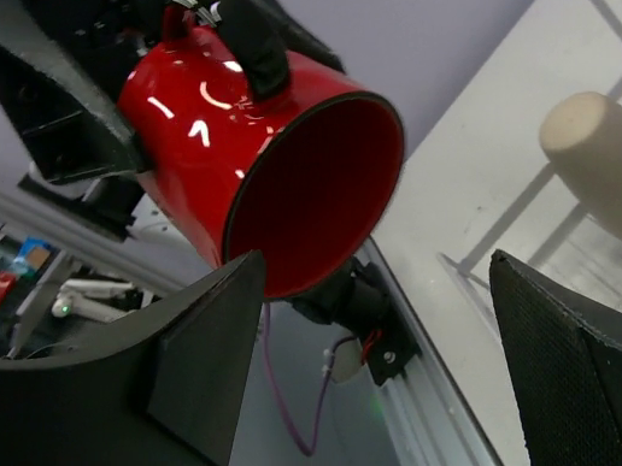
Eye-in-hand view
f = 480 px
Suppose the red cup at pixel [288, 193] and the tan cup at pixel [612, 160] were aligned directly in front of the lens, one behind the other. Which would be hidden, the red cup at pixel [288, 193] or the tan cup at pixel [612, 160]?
the tan cup
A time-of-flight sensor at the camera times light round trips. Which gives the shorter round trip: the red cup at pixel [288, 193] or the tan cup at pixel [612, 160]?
the red cup
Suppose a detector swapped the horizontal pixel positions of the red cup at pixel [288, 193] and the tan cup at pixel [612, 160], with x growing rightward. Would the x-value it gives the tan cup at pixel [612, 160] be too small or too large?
too small
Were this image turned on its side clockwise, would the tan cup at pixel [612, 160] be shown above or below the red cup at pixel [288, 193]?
below
